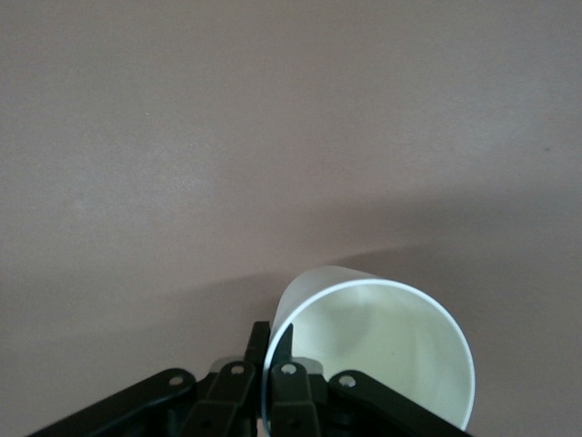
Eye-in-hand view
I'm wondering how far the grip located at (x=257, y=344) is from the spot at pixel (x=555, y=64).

28.4 cm.

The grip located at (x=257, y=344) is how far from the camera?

14.0 cm.

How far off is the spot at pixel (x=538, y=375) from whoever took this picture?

26.7 cm.

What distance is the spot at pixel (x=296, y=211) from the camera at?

25.3 cm.

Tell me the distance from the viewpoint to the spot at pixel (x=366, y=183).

25.4 cm.

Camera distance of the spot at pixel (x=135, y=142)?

24.7 cm.

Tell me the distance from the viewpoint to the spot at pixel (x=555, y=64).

25.3 cm.

